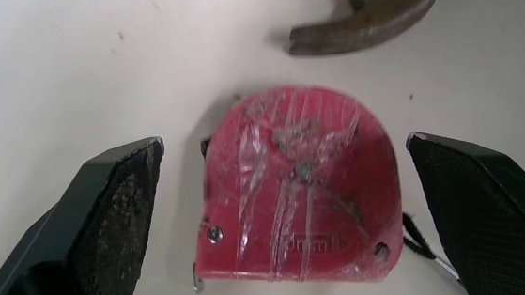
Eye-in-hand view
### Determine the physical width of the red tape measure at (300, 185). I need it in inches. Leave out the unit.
2.0

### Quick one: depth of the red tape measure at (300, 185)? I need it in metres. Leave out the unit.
0.096

